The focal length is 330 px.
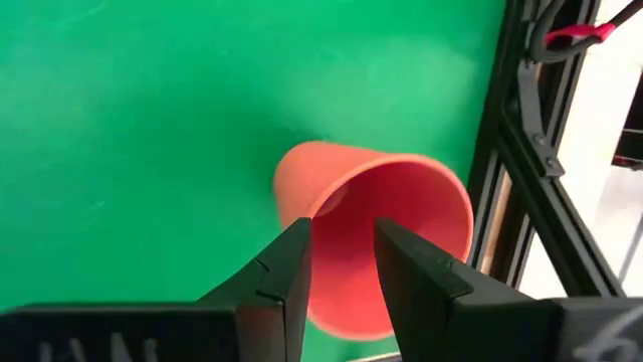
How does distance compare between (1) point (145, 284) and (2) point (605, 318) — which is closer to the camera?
(2) point (605, 318)

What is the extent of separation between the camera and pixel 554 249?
8.16 inches

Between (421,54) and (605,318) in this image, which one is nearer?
(605,318)

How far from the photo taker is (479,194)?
275 mm

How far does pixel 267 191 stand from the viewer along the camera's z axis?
22.9 cm

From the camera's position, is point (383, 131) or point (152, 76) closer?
point (152, 76)

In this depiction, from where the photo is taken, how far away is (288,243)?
0.270 feet

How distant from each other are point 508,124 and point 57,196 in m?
0.30

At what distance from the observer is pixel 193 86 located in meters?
0.19

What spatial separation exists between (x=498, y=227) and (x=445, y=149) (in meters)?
0.09

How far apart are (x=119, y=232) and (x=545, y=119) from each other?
336mm

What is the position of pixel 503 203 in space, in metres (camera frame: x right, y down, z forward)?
(0.162, 0.022, 0.289)

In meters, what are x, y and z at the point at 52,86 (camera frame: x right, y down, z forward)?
(-0.141, -0.048, 0.171)

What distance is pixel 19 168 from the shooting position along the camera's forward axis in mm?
177

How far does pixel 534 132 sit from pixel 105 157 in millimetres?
281

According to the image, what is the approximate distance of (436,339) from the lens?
6.6cm

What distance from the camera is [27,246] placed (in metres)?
0.19
